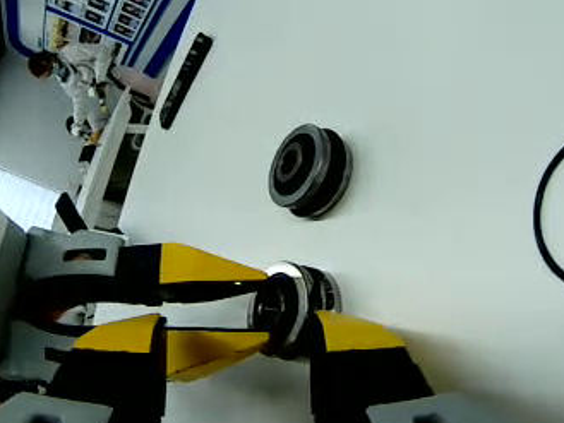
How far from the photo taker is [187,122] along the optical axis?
44.1 cm

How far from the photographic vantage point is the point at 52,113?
350.9cm

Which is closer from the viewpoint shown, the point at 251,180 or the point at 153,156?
the point at 251,180

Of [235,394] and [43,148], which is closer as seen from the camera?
[235,394]

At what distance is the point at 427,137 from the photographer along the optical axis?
0.132m

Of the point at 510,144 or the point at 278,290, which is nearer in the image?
the point at 510,144

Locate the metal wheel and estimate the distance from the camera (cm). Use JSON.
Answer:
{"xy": [288, 303], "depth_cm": 14.2}

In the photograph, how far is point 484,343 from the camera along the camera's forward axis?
9.2 cm

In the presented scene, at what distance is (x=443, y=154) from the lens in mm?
124

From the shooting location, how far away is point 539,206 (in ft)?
0.291

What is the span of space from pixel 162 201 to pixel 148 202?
0.244ft

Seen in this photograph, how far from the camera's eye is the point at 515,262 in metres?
0.091

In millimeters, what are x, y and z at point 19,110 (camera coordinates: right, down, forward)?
(-3064, -1077, 3323)

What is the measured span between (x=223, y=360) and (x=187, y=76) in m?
0.456

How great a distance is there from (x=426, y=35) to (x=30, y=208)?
13.965 ft

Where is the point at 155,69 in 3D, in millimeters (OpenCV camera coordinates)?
(-1341, -1493, 3469)

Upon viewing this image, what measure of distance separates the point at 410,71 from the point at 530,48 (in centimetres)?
6.0

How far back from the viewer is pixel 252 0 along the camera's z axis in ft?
1.251
